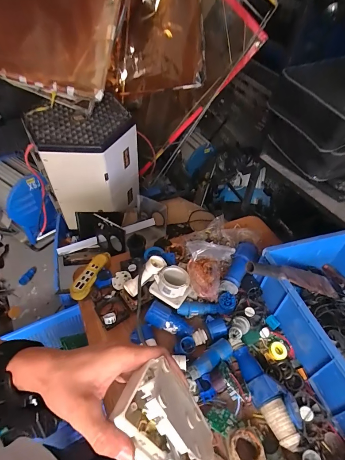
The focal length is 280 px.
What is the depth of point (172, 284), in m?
0.82
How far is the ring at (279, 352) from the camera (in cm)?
79.2
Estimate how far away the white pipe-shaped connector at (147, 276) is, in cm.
86.3
